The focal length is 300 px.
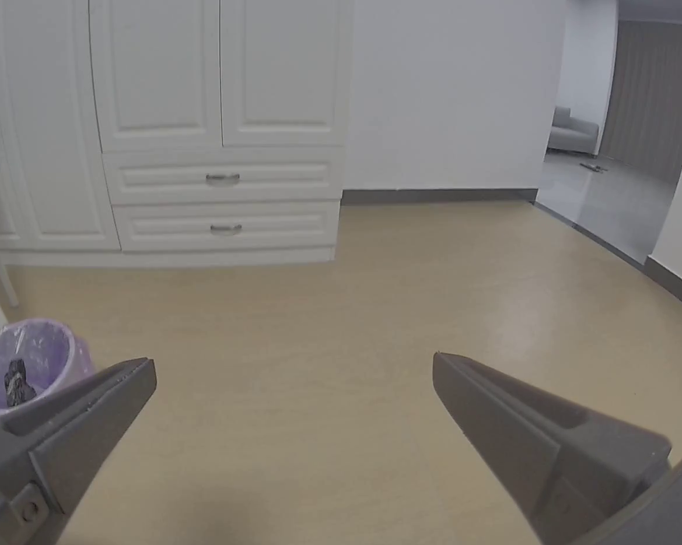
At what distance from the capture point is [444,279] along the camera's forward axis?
115.5 cm

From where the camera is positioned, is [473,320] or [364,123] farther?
[364,123]

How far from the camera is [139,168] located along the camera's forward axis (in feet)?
2.534

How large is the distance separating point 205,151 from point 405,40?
1170mm

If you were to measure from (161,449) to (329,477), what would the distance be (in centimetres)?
33.6

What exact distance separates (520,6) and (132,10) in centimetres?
201.0

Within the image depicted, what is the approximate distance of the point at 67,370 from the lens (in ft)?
1.202

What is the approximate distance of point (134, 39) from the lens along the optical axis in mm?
554

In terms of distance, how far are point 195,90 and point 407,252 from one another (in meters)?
1.015

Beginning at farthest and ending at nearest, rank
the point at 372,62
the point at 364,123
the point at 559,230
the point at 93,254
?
the point at 559,230, the point at 364,123, the point at 372,62, the point at 93,254

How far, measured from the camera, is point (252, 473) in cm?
53.2

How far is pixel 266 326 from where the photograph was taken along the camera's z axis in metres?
0.865

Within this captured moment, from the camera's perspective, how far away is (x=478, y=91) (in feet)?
4.892

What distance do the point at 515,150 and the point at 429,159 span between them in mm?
684

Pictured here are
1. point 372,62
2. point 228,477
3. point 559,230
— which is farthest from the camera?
point 559,230

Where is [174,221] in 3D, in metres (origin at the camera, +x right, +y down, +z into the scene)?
(-0.556, -0.158, 0.911)

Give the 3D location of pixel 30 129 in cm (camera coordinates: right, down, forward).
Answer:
(-98.1, -41.2, 57.4)

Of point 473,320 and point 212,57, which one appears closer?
point 212,57

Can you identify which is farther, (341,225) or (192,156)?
(341,225)

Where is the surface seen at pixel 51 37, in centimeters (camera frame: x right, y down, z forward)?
(-83.2, -65.2, 44.7)

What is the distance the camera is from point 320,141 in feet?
2.926

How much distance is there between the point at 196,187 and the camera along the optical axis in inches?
33.90

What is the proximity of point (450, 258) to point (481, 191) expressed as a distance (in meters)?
0.882
